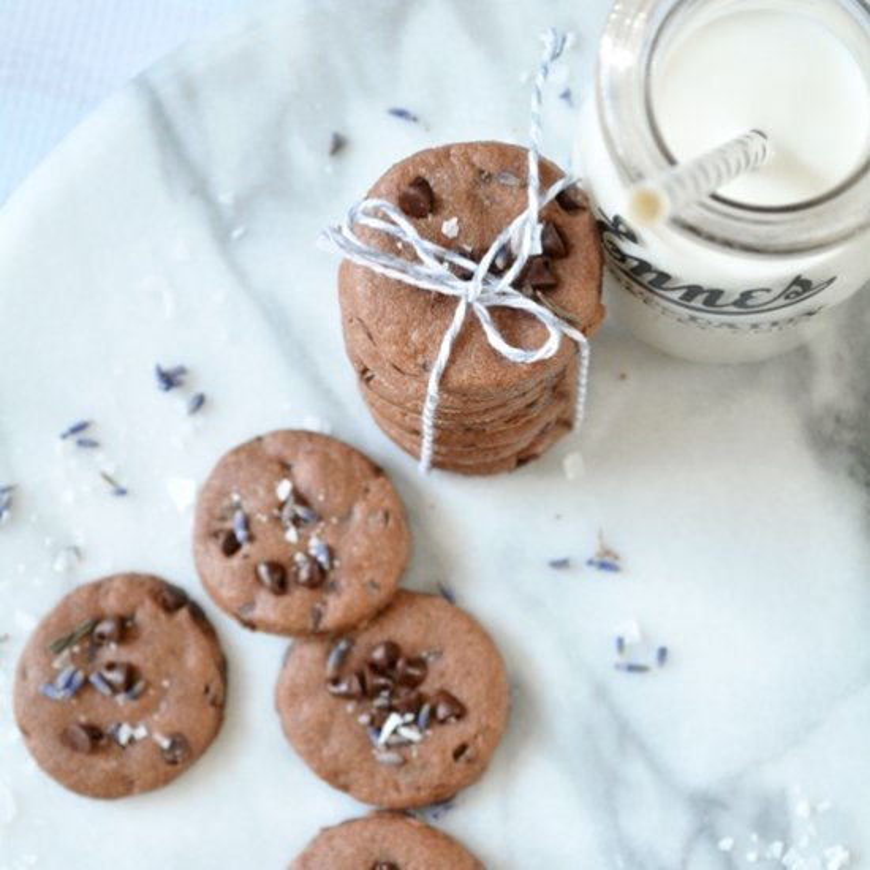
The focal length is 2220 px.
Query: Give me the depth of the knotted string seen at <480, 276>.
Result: 52.6 centimeters
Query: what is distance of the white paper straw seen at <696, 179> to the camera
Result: 46.8 centimeters
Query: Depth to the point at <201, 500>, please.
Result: 59.8 centimeters
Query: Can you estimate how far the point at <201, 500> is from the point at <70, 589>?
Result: 4.4 centimeters
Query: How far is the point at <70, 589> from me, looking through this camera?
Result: 60.5 centimeters
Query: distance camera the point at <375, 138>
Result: 60.9 centimeters
